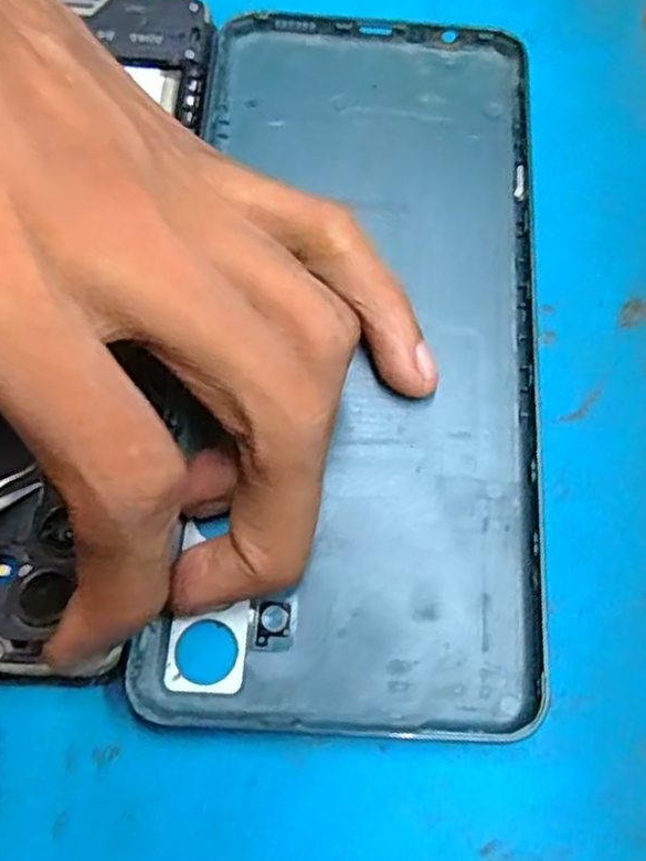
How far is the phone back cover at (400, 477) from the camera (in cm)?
16.5
